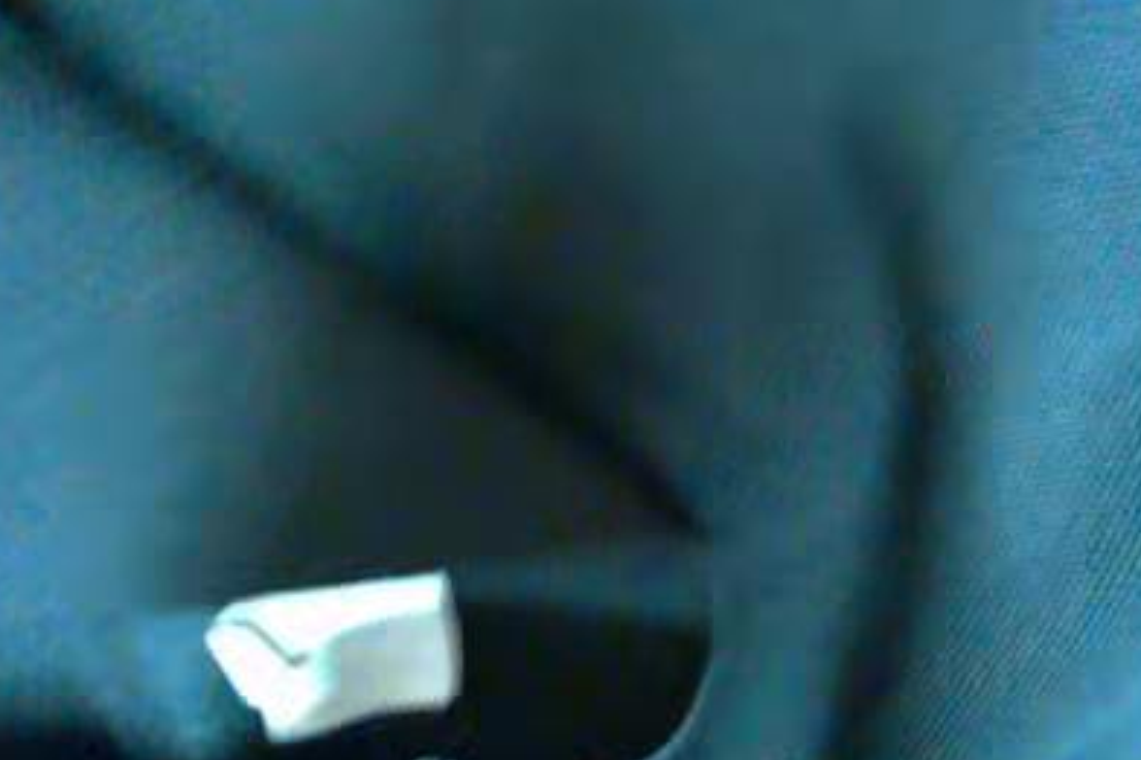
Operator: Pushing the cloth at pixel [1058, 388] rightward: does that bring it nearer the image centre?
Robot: no
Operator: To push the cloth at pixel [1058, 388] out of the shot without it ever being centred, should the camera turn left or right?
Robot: left
